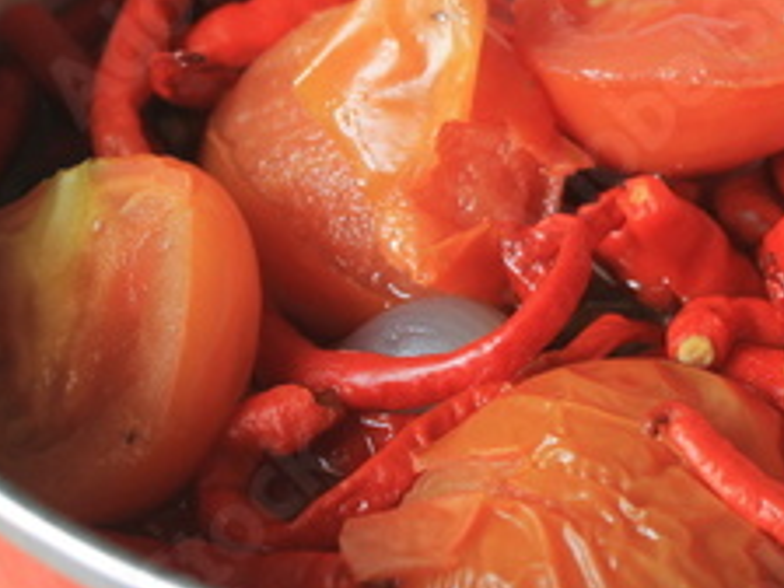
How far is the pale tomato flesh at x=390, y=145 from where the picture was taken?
35.5 cm.
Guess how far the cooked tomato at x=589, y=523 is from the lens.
31.6 cm.
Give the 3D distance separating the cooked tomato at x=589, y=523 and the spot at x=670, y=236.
4.3 cm.
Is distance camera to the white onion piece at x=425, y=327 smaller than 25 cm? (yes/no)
No.
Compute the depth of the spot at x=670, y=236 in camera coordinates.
34.7 cm.
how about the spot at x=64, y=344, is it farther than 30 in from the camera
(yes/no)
No.
